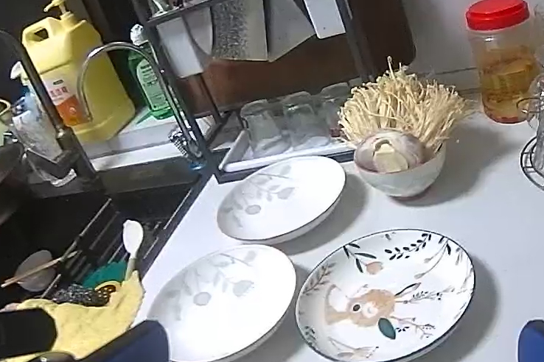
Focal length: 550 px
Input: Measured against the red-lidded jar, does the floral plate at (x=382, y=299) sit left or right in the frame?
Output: left
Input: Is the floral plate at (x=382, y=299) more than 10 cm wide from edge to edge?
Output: Yes.
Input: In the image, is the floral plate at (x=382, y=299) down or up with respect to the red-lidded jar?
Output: down
